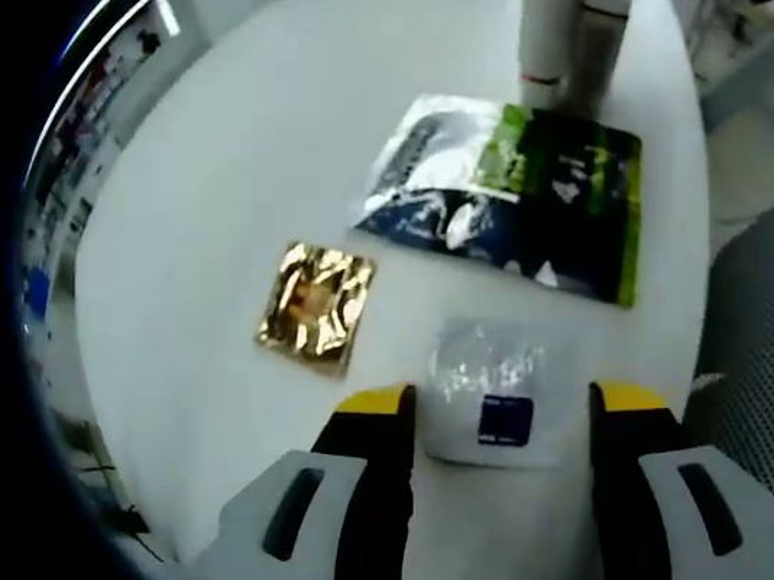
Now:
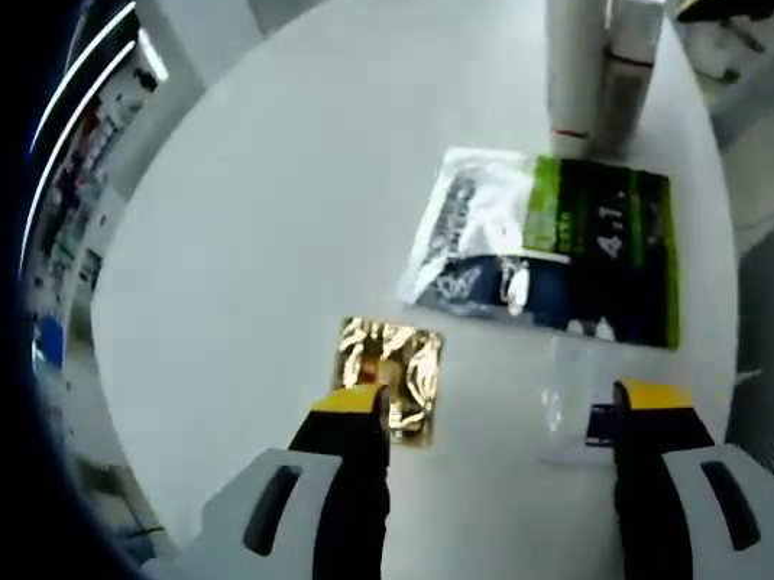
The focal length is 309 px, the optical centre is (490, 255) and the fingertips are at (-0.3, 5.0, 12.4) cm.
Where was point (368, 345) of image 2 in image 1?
[305, 269]
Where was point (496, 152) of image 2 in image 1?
[464, 99]
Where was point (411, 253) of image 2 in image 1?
[362, 184]
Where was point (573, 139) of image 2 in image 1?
[541, 87]
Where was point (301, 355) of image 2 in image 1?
[246, 277]
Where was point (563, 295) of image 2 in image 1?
[507, 234]
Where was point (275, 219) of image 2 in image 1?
[249, 153]
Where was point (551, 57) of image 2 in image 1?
[523, 2]
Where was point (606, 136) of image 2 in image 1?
[578, 90]
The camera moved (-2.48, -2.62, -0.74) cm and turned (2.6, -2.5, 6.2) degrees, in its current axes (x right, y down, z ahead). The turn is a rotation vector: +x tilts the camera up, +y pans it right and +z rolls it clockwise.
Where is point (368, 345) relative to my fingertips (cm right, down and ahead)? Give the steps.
Match in image 1: (305, 269)
Lens distortion: too large to triangulate
Depth by eye ~ 16.0 cm
Right of the camera ~ -6.9 cm
Down from the camera ~ 5.1 cm
From the fingertips = (right, down, depth) - fingertips = (-6.9, 5.1, 16.0) - (-0.3, 5.0, 12.4) = (-6.6, 0.1, 3.6) cm
Would the fingertips close on that exact spot? no
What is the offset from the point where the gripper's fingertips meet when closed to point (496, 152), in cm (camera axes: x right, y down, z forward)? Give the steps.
Match in image 1: (464, 99)
Lens distortion: too large to triangulate
Depth by eye ~ 21.3 cm
Right of the camera ~ 0.5 cm
Down from the camera ~ -7.4 cm
From the fingertips = (right, down, depth) - fingertips = (0.5, -7.4, 21.3) - (-0.3, 5.0, 12.4) = (0.8, -12.4, 8.9) cm
Would the fingertips close on that exact spot? no
